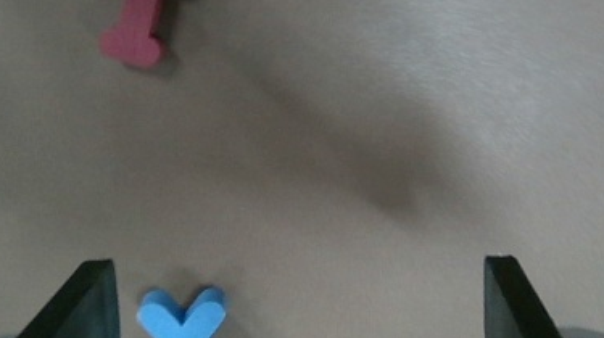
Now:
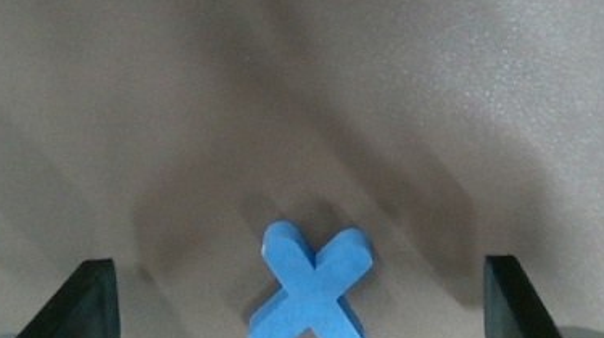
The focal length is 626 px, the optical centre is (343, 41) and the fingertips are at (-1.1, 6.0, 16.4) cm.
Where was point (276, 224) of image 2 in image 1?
[149, 293]
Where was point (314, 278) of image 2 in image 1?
[182, 333]
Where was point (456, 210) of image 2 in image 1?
[300, 261]
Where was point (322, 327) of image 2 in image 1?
out of view
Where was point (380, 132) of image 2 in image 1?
[222, 208]
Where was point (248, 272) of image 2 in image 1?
[135, 334]
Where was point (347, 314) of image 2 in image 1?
out of view
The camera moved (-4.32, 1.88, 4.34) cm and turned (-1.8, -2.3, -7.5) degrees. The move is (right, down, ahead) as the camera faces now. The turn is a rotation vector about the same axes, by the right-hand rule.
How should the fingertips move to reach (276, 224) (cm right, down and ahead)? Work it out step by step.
Same point in image 1: (149, 293)
Lens distortion: small
Without the rotation = (149, 293) rotated by (1.8, 2.3, 7.5) degrees = (149, 242)
Parallax in x = 149 − 276 = -127 px
Pixels from centre = 149 − 343 = -194 px
Depth = (focal length × move right − pixels from centre × move ahead) / parallax = (626 × (-4.32) − (-194) × 4.34) / (-127) = (-2704.32 − (-841.96)) / (-127) = -1862.36 / (-127) = 14.7 cm
Right of the camera = (x − centre x) × depth / focal length = (276 − 343) × 14.7 / 626 = -1.6 cm
Down from the camera = (y − centre y) × depth / focal length = (224 − 41) × 14.7 / 626 = 4.3 cm
Offset = (right, down, depth) − fingertips = (-1.6, 4.3, 14.7) − (-1.1, 6.0, 16.4) = (-0.5, -1.7, -1.7) cm
Is that point where the fingertips would close? no
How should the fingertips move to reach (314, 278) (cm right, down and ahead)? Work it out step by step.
Same point in image 1: (182, 333)
Lens distortion: small
Without the rotation = (182, 333) rotated by (1.8, 2.3, 7.5) degrees = (176, 285)
Parallax in x = 176 − 314 = -138 px
Pixels from centre = 176 − 343 = -167 px
Depth = (focal length × move right − pixels from centre × move ahead) / parallax = (626 × (-4.32) − (-167) × 4.34) / (-138) = (-2704.32 − (-724.78)) / (-138) = -1979.54 / (-138) = 14.3 cm
Right of the camera = (x − centre x) × depth / focal length = (314 − 343) × 14.3 / 626 = -0.7 cm
Down from the camera = (y − centre y) × depth / focal length = (278 − 41) × 14.3 / 626 = 5.4 cm
Offset = (right, down, depth) − fingertips = (-0.7, 5.4, 14.3) − (-1.1, 6.0, 16.4) = (0.4, -0.6, -2.1) cm
Is that point where the fingertips would close? yes
